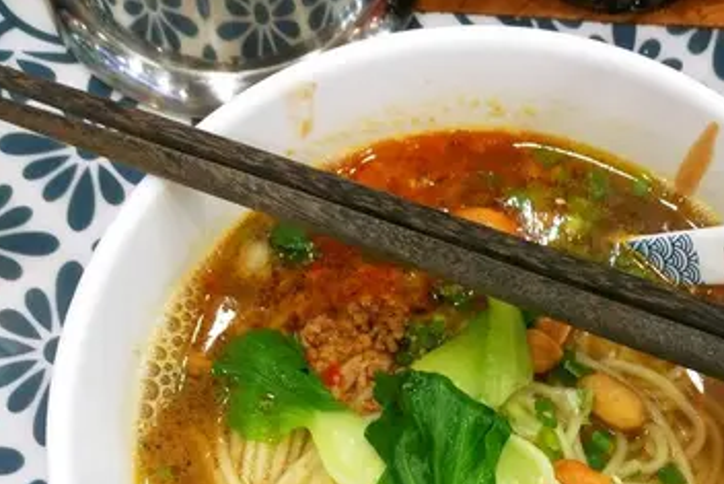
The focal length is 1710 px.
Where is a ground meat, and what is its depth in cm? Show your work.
Pixel: (354, 347)
Edge pixels: (328, 386), (389, 301)
Apparent span = √((389 - 328)² + (386 - 301)²) = 105 px
Actual span ≈ 2.5 cm
Distance = focal length · actual span / apparent span = 1710 · 2.5 / 105 = 40.7 cm
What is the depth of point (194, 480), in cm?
39.6
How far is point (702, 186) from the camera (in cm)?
40.7
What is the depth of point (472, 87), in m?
0.403
